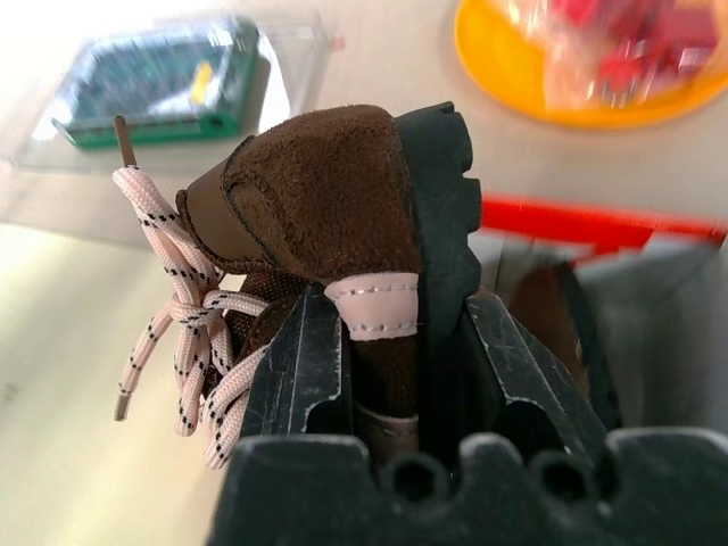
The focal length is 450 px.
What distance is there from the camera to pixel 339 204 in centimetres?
7.1

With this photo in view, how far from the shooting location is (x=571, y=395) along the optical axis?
6.3 centimetres

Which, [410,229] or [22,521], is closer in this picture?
[410,229]

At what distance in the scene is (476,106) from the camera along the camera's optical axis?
31.4cm

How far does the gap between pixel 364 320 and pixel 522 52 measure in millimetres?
324

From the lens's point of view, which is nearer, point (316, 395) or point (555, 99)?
point (316, 395)

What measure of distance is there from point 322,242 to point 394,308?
0.051 ft

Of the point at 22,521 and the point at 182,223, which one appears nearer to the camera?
the point at 182,223

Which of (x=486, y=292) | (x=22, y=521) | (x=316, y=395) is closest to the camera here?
(x=316, y=395)

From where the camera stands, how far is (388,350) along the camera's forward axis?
0.238ft

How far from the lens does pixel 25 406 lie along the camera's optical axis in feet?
0.853

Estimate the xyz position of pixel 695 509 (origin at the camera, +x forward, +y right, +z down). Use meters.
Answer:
(0.048, 0.036, 0.025)

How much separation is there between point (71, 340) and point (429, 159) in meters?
0.280

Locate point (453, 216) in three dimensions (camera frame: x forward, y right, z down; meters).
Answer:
(0.080, 0.017, -0.010)

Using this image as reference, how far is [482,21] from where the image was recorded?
0.341m

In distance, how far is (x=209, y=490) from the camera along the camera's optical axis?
0.220m

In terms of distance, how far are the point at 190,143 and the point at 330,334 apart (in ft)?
1.017

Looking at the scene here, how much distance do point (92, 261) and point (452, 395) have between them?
301 millimetres

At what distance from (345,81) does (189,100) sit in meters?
0.117

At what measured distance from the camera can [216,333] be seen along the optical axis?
0.115 metres

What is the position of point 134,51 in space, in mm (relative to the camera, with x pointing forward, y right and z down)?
(385, -194, -193)

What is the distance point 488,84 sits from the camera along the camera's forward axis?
0.307 metres

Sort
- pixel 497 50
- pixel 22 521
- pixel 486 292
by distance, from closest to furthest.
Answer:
pixel 486 292, pixel 22 521, pixel 497 50
